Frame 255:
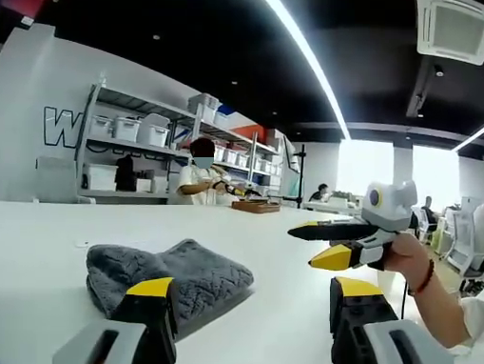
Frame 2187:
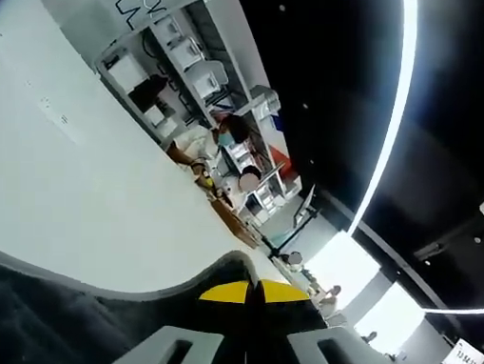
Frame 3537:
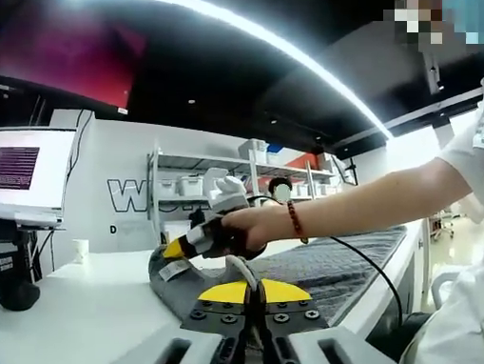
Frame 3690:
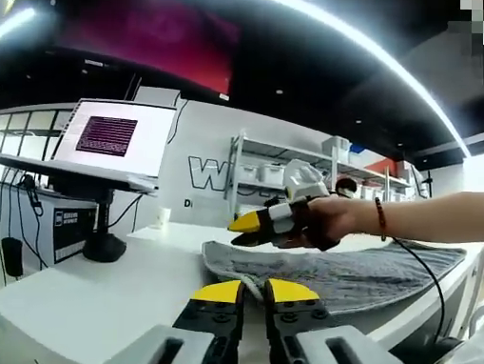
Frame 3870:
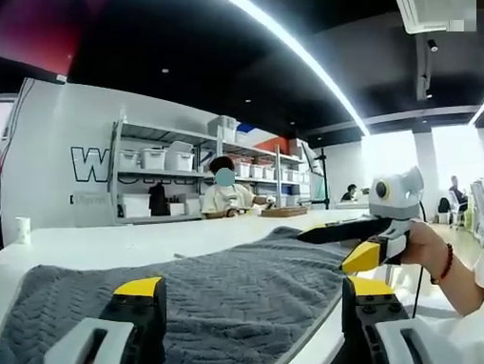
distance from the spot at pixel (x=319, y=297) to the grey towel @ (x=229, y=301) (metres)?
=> approximately 0.12 m
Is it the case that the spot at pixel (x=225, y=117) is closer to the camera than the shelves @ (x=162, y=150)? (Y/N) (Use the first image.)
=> N
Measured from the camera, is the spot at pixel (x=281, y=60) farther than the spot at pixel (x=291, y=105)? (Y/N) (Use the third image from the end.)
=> N
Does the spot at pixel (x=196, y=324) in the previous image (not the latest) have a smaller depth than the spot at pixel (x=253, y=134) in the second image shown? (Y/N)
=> Y
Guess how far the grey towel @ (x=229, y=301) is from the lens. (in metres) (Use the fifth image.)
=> approximately 0.23 m
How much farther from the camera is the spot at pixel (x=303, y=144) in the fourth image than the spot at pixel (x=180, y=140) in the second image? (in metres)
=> 2.14 m
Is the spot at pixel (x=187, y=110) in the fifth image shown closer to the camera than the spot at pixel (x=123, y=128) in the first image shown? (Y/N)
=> N
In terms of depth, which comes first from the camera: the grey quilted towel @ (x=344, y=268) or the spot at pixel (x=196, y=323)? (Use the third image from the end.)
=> the spot at pixel (x=196, y=323)
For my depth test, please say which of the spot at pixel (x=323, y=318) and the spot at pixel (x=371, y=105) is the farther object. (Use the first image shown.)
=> the spot at pixel (x=371, y=105)
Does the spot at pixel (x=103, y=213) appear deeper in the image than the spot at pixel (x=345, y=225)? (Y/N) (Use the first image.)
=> Y
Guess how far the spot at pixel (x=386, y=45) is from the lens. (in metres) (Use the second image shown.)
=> approximately 1.25 m
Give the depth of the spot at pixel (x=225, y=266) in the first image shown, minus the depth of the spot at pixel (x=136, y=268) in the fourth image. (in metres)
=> 0.08 m
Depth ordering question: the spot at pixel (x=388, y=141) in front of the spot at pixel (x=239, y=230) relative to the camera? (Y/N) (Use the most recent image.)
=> N
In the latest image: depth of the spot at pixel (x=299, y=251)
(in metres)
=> approximately 0.45 m
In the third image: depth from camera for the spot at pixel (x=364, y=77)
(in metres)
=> approximately 2.74 m
